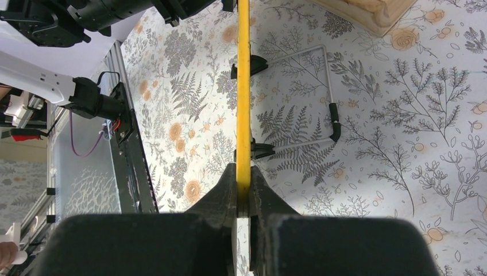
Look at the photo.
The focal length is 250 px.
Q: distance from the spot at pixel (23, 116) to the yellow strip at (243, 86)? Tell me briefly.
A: Approximately 1677 mm.
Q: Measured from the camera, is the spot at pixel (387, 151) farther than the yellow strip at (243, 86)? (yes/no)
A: Yes
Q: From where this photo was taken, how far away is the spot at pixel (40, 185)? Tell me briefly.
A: 2322 mm from the camera.
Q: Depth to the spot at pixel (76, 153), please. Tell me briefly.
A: About 842 mm.
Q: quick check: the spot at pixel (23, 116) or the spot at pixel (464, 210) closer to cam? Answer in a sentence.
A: The spot at pixel (464, 210) is in front.
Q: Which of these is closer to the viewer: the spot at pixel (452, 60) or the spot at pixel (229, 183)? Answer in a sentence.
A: The spot at pixel (229, 183) sits closer.
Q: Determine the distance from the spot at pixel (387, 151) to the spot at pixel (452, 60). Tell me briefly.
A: 122 mm or so.
